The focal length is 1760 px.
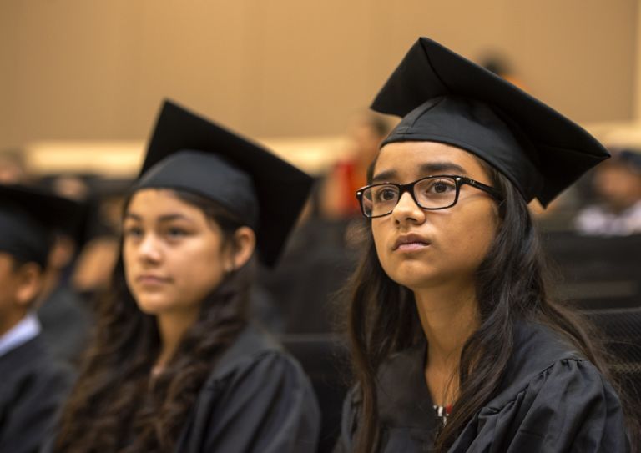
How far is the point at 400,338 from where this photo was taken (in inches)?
157

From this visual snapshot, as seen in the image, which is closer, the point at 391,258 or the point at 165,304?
the point at 391,258

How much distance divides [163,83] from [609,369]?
49.2ft

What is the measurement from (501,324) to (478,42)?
44.8 ft

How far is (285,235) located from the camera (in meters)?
5.46

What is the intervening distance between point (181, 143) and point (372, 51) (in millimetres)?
12276

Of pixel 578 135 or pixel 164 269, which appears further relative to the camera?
pixel 164 269

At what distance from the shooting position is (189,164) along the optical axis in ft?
17.1

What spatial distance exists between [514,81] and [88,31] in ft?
25.2

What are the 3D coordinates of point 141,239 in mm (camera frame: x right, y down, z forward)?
(-521, 39, 5129)

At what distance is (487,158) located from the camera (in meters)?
3.47

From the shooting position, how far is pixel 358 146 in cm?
1102

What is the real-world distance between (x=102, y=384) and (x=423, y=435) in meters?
1.96

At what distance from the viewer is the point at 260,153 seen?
521 centimetres

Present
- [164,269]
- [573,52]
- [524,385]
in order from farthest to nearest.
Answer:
[573,52] → [164,269] → [524,385]

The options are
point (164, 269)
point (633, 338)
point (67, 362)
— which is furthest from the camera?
point (67, 362)

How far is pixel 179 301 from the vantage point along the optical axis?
503cm

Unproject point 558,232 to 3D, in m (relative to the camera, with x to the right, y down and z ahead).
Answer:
(1.06, 0.03, 7.83)

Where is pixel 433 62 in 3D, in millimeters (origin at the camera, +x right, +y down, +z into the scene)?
(235, -342, 3660)

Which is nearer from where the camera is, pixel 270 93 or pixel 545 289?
pixel 545 289

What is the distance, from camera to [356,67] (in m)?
17.7

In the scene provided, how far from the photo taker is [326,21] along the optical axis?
59.1 feet

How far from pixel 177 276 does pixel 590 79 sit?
11736mm
